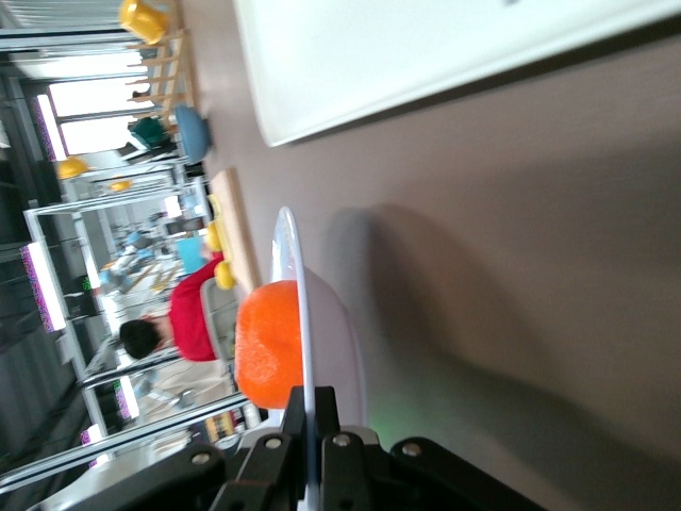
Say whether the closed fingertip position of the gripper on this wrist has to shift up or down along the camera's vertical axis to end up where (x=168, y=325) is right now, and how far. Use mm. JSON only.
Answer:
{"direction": "down", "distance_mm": 261}

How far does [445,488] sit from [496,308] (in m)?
0.07

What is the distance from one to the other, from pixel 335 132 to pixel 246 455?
0.19 metres

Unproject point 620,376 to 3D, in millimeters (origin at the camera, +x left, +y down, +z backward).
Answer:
(-75, 32, -111)

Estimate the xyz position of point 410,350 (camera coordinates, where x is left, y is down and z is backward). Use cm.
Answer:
(-3.6, 5.1, -22.3)

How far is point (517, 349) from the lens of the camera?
0.15 m

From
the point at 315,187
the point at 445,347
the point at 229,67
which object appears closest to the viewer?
the point at 445,347

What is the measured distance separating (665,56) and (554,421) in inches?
4.32

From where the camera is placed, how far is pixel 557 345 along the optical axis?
128 millimetres

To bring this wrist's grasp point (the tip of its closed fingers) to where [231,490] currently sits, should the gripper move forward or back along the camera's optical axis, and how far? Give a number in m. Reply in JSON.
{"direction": "back", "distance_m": 0.074}

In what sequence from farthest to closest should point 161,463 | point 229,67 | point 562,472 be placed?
point 229,67 > point 562,472 > point 161,463

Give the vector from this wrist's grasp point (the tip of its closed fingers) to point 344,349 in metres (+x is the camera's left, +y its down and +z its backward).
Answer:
(-0.011, -0.023, -0.001)

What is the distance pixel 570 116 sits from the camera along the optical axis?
0.349ft

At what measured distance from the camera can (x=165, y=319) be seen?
1.94 m

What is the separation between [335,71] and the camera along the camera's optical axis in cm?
22.3

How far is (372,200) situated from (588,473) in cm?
15.1

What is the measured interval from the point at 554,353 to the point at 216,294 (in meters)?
1.80

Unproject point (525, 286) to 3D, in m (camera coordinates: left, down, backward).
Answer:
(-0.060, 0.010, -0.136)

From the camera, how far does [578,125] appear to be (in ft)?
0.34

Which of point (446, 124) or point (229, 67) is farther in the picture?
point (229, 67)

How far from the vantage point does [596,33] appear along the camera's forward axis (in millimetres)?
87

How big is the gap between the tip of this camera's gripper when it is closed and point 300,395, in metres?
0.02

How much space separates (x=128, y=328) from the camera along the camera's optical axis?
73.98 inches

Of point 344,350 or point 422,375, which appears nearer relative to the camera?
point 344,350

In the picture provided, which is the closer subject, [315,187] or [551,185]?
[551,185]

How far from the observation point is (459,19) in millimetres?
131

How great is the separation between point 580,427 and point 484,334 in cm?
4.5
